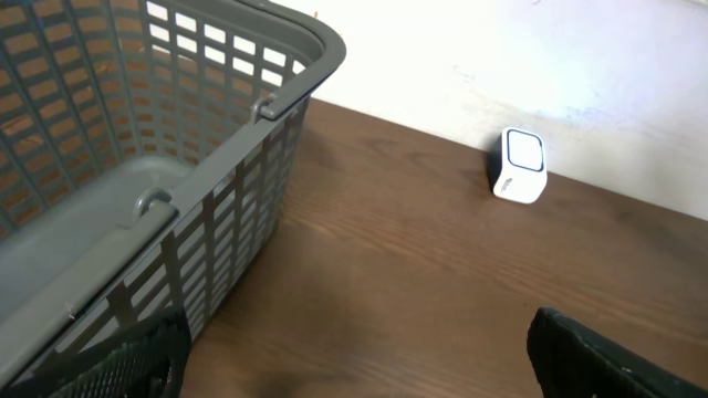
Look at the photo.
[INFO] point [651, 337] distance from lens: 20 inches
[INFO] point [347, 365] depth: 16 inches
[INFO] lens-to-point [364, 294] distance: 18 inches
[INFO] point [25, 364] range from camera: 4 inches
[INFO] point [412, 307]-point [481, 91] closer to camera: point [412, 307]
